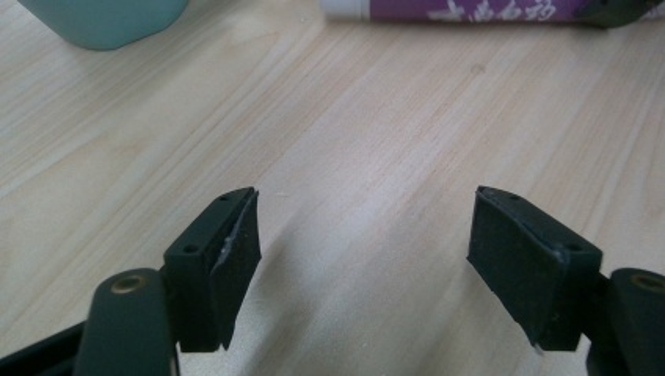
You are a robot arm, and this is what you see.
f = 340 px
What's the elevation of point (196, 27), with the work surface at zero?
0.0 cm
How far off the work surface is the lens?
11.5 cm
